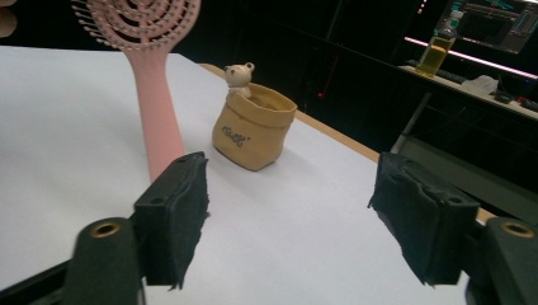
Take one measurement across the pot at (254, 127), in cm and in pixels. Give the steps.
Real size ≈ 9.8 cm
Edge pixels: (234, 162), (262, 85)
Size in pixels = √((262 − 234)² + (162 − 85)²) = 82 px
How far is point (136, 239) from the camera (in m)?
0.064
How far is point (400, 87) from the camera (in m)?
1.533
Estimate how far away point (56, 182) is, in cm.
22.0
